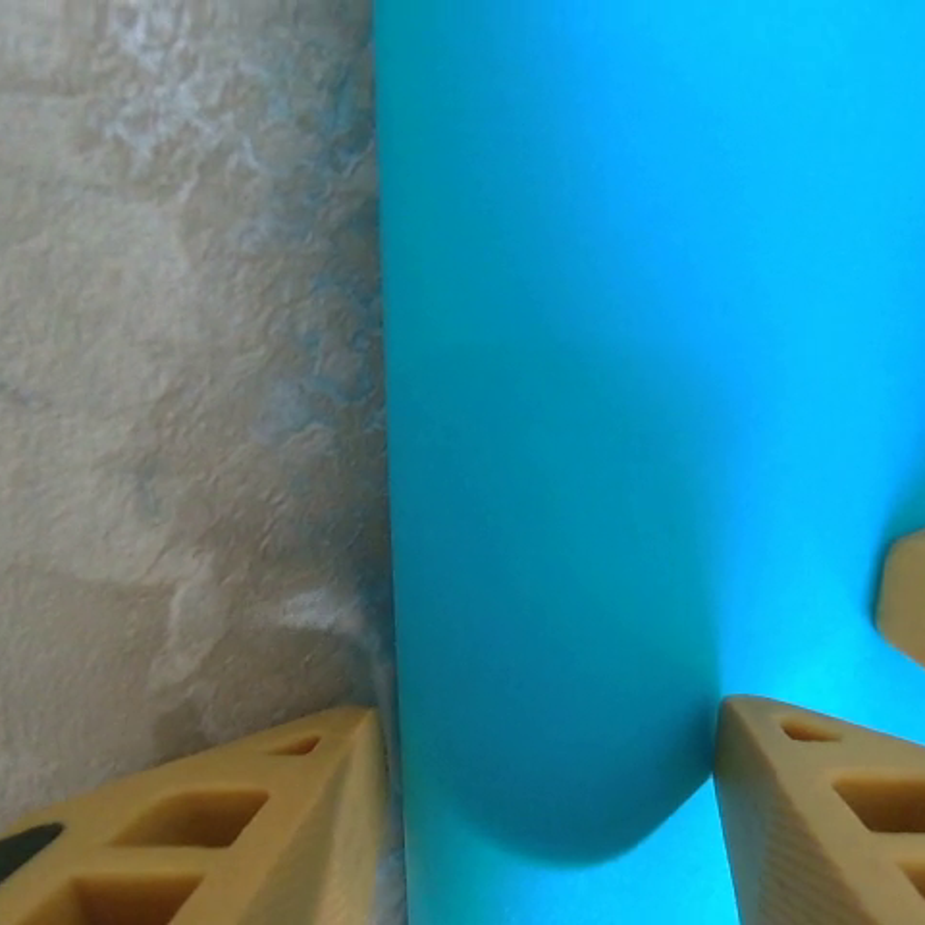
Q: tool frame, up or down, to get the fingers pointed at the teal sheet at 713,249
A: up
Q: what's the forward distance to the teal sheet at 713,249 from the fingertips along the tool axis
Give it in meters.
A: approximately 0.011 m
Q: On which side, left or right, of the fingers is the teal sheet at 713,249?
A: right
